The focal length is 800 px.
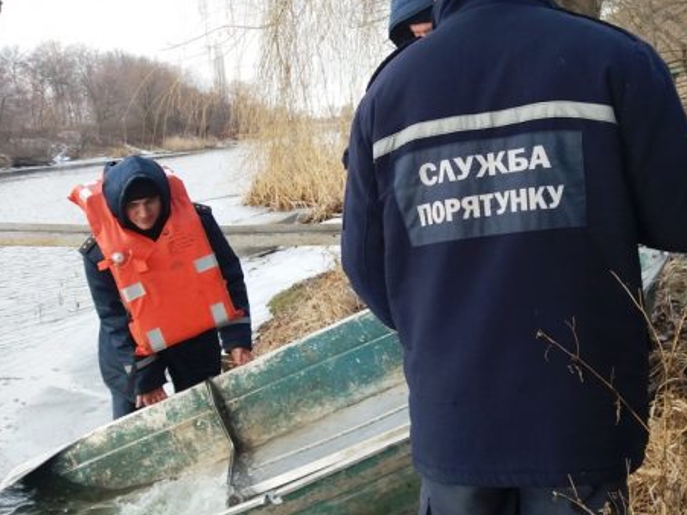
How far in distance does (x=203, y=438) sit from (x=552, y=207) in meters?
3.59

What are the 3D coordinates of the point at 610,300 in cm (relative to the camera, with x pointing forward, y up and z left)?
(155, -9, -53)

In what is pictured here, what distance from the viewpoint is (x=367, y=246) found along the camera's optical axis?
1792 mm

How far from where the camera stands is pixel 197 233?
4418 millimetres

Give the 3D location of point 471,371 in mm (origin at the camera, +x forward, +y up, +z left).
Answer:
(1588, -227, -257)

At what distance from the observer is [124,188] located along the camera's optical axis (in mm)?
4062

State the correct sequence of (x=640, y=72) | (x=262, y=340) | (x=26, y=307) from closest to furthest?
(x=640, y=72)
(x=262, y=340)
(x=26, y=307)

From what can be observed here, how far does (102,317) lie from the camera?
4.43m

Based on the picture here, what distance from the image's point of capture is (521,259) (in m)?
1.52

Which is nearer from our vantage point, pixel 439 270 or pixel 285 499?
pixel 439 270

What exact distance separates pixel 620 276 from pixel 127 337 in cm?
336

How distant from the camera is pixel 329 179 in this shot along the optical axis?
10713mm

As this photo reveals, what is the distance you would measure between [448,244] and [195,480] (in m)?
3.41

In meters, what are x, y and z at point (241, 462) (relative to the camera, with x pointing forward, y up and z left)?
(4.70, -1.17, 0.57)

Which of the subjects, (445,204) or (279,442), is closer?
(445,204)

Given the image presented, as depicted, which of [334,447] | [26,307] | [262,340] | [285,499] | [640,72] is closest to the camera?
[640,72]

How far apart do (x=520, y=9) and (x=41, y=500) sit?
4007mm

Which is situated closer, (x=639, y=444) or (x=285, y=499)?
(x=639, y=444)

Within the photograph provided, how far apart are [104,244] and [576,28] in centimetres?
332

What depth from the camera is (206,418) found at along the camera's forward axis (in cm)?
468

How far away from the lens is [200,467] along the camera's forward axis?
15.3ft

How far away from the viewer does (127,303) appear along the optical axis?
14.2ft

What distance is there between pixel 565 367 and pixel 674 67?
14283 millimetres
